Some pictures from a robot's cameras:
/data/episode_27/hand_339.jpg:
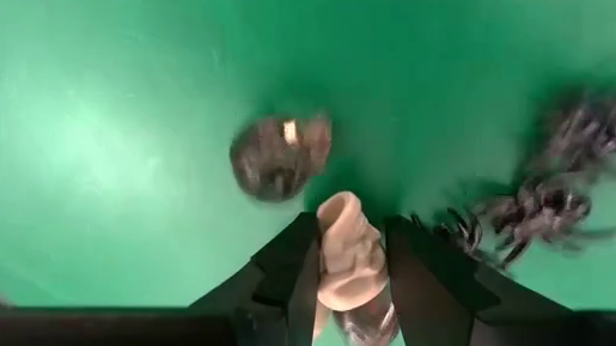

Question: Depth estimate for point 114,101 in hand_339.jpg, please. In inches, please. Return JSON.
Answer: {"answer_in": 3.6}

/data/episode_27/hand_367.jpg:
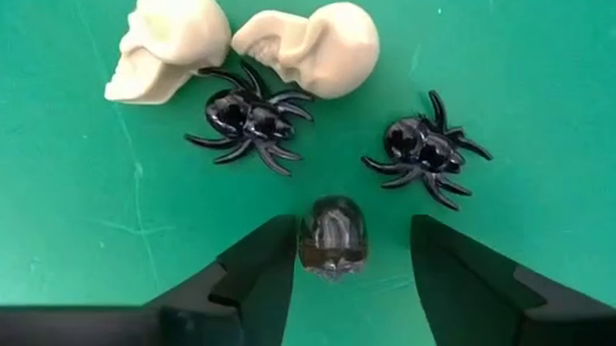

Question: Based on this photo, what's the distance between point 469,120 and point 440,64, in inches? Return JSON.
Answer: {"answer_in": 0.7}

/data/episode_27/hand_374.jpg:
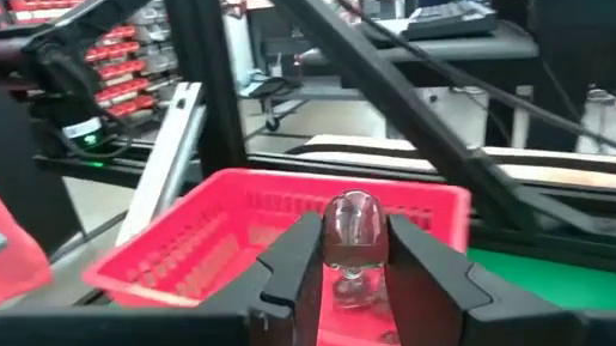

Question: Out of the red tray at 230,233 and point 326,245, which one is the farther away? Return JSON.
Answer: {"answer": "red tray at 230,233"}

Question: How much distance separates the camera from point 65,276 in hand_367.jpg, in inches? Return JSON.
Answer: {"answer_in": 4.5}

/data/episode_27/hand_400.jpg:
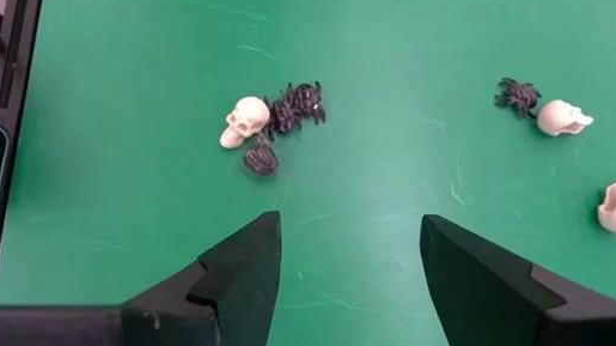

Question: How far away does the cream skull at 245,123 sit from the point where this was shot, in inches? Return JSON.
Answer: {"answer_in": 9.0}

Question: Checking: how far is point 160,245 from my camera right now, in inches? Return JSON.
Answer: {"answer_in": 8.8}

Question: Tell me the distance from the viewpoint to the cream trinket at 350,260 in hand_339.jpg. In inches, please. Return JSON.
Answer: {"answer_in": 3.6}

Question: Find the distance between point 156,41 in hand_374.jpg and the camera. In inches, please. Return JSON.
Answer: {"answer_in": 124.0}

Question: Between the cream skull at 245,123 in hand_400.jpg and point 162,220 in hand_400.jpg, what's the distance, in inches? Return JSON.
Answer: {"answer_in": 2.9}

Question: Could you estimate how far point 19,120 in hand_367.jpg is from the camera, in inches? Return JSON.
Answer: {"answer_in": 4.3}

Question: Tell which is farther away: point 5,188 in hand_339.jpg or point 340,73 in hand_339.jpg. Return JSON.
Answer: {"answer": "point 5,188 in hand_339.jpg"}

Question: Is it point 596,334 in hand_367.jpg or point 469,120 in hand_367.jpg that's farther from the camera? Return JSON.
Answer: {"answer": "point 469,120 in hand_367.jpg"}

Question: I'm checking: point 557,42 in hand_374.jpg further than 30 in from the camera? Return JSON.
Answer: {"answer": false}

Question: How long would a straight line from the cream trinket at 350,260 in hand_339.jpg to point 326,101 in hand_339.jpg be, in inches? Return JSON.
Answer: {"answer_in": 1.5}

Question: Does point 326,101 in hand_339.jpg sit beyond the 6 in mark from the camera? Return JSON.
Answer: {"answer": false}

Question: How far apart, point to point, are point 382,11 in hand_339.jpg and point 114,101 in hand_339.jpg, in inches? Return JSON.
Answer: {"answer_in": 2.5}

